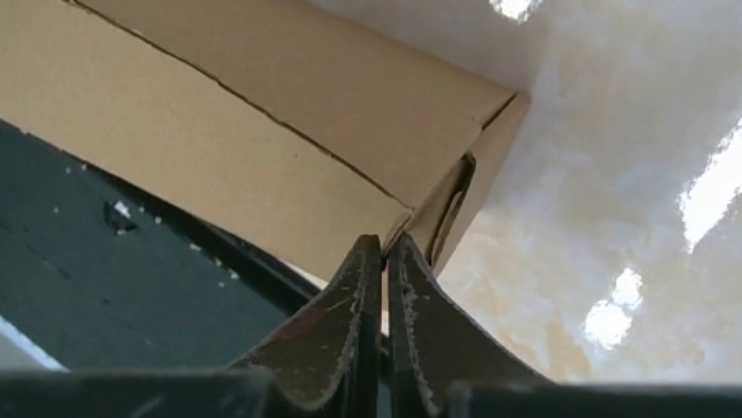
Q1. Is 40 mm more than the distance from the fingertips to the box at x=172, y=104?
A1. No.

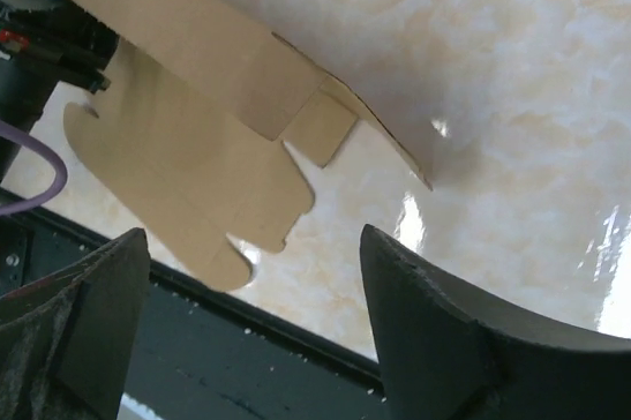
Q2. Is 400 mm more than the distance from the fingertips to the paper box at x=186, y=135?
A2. Yes.

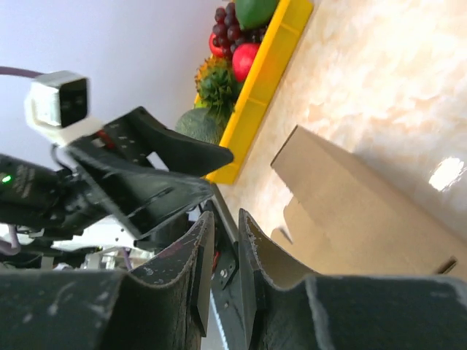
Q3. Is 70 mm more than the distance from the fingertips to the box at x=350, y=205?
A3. No.

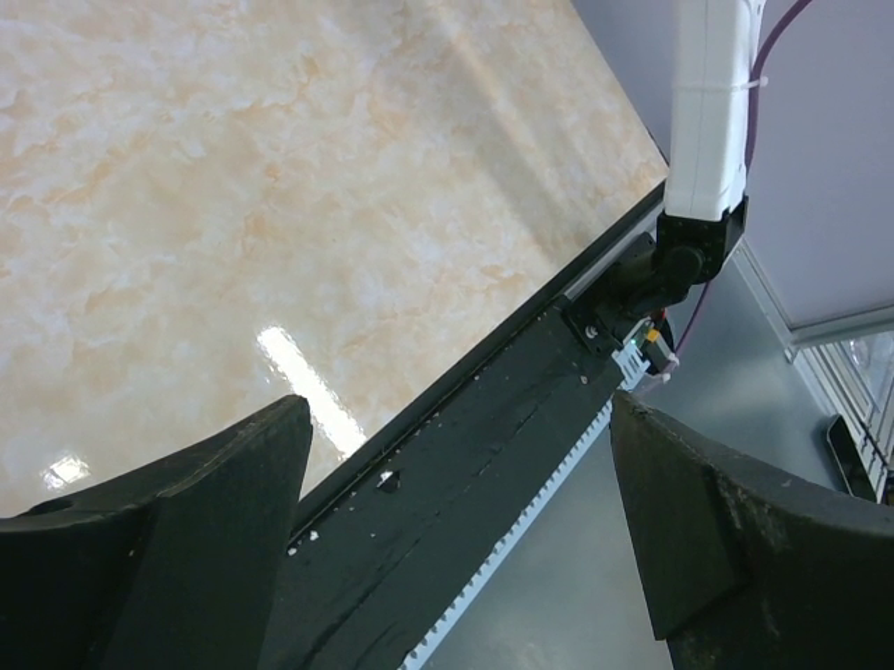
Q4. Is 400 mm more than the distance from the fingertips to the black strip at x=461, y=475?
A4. Yes.

